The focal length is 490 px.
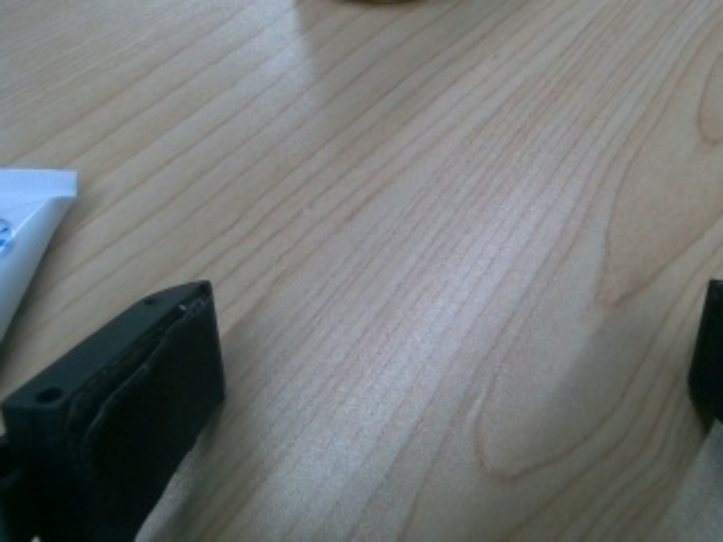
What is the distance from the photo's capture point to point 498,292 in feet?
0.334

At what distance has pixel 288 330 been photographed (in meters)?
0.102

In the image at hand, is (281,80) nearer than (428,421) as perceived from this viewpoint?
No

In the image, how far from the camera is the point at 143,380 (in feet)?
0.218

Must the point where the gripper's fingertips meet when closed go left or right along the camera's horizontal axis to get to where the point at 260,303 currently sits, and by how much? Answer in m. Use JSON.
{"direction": "left", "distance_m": 0.041}

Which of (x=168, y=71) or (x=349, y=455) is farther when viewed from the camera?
(x=168, y=71)

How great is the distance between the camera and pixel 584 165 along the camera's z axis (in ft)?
0.378

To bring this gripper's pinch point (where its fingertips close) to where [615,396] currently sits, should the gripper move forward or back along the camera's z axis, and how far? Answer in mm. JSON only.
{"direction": "back", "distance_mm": 22}

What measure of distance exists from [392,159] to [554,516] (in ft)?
0.276

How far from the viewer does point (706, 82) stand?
12.5 cm

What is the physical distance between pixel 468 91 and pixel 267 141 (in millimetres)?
54

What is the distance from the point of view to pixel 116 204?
12.1 centimetres

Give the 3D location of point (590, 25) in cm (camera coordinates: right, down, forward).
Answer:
(6.8, -7.3, 13.9)

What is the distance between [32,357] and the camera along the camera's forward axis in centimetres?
10.5

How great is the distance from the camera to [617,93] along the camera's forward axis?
12.5 cm

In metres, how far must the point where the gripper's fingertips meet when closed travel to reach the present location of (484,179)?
0.031

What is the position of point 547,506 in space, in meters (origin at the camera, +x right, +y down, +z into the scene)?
(0.033, 0.041, 0.083)

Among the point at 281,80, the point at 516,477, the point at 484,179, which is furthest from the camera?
the point at 281,80

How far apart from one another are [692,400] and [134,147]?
0.455ft

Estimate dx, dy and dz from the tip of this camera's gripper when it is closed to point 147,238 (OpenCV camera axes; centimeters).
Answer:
(-6.8, -1.5, 0.4)

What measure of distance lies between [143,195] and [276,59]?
0.174ft

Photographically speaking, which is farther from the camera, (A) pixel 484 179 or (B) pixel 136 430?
(A) pixel 484 179

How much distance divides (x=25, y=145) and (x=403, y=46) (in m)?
0.102

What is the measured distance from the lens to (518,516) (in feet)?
0.271

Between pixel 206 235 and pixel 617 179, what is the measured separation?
3.84 inches

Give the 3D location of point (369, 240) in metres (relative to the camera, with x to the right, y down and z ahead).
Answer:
(0.002, -0.007, 0.110)

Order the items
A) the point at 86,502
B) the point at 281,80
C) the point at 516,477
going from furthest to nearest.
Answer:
the point at 281,80 > the point at 516,477 > the point at 86,502
